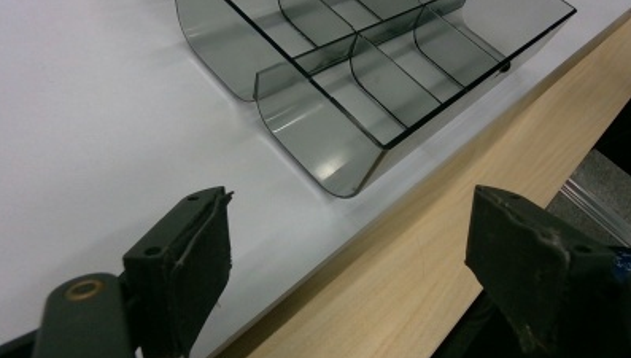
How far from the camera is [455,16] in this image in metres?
0.239

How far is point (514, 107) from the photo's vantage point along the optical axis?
0.222 m

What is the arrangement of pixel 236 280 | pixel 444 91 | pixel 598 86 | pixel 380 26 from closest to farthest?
pixel 236 280, pixel 380 26, pixel 444 91, pixel 598 86

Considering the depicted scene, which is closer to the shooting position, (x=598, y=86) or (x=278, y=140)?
(x=278, y=140)

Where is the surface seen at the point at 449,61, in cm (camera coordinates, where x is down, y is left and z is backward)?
(-7.0, -8.0, -20.3)

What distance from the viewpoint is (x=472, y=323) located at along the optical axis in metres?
0.160

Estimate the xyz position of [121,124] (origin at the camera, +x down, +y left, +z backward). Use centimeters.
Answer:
(-2.2, 7.9, -14.2)

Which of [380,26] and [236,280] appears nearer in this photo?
[236,280]

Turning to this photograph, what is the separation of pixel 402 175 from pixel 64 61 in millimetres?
159

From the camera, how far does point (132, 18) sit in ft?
0.577

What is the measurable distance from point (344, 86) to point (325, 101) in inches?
2.82

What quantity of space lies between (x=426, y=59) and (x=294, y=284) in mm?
161

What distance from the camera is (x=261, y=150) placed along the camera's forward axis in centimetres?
15.1

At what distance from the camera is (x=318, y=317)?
0.139 m

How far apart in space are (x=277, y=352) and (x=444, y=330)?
73 mm

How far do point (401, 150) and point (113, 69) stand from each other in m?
0.131

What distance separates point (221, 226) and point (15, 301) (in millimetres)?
72

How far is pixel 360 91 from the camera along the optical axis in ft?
0.596

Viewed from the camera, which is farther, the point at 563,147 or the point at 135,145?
the point at 563,147

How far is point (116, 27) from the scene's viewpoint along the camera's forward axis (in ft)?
0.557

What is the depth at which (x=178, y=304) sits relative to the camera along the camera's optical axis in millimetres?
66

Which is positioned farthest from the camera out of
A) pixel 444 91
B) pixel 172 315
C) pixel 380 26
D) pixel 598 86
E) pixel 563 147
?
pixel 598 86

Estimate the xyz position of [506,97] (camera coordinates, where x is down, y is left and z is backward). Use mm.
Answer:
(-51, -120, -214)
